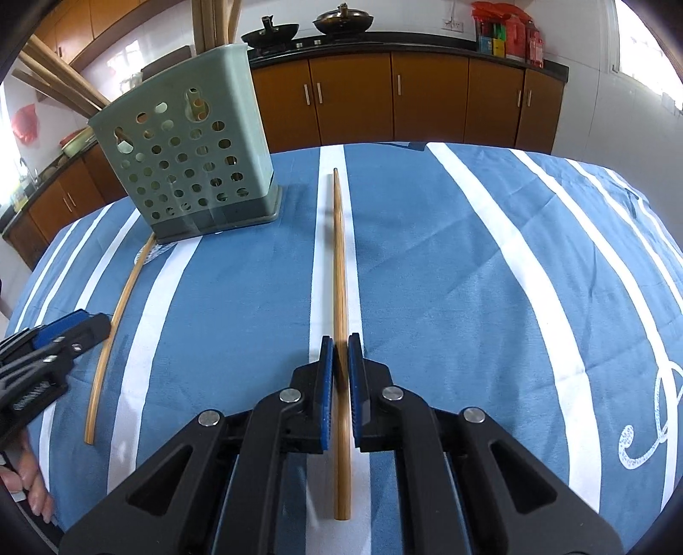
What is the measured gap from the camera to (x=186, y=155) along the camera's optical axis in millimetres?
149

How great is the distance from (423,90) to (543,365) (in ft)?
4.38

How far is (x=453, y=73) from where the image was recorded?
0.91m

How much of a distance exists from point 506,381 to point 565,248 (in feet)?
0.44

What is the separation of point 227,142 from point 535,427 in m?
0.24

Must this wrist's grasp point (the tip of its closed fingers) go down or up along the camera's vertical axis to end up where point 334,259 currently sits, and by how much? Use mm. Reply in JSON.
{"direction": "up", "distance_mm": 48}

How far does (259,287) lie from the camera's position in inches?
6.29

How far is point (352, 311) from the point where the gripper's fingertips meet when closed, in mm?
23

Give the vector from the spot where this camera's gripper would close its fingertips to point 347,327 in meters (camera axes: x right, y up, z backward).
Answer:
(0.002, 0.011, -0.006)

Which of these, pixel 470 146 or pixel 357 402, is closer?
pixel 357 402

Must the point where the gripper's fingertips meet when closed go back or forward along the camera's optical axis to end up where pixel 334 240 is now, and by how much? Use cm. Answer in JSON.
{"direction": "forward", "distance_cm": 5.1}

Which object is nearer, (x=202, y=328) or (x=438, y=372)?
(x=438, y=372)

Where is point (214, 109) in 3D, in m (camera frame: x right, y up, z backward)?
(-0.080, 0.106, -0.127)

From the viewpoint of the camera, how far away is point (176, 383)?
120 millimetres

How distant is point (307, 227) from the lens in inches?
7.62

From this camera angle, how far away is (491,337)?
121 millimetres

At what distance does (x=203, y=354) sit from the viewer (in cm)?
13.1

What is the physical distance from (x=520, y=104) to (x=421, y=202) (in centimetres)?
153.0

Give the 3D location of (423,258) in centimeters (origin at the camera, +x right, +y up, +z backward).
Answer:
(5.2, 1.2, -16.3)

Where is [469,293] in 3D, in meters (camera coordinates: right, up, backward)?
(0.075, -0.009, -0.141)

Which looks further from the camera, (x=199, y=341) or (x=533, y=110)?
(x=533, y=110)

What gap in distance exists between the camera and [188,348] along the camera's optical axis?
13.4cm

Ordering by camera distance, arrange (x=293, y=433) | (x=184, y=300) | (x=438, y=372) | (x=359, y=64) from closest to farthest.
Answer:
(x=293, y=433)
(x=438, y=372)
(x=184, y=300)
(x=359, y=64)

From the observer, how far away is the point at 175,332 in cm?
14.2

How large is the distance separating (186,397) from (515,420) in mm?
168

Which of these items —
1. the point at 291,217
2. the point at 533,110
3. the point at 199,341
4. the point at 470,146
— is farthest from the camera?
the point at 533,110

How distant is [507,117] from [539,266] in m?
1.51
